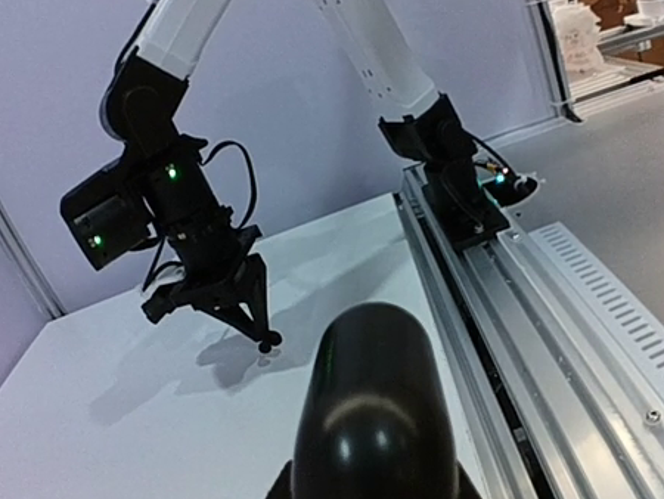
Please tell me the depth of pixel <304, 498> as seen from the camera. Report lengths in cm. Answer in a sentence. Relative to the camera, pixel <304, 498> sits at a depth of 6.4cm.
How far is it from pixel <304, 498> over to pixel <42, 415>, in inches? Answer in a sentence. Going straight from pixel <304, 498> to pixel <42, 415> covers 26.1in.
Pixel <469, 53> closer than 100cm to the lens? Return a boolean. True
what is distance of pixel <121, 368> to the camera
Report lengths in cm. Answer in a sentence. From the viewpoint of this photo, pixel <121, 368> is 60.4cm away.
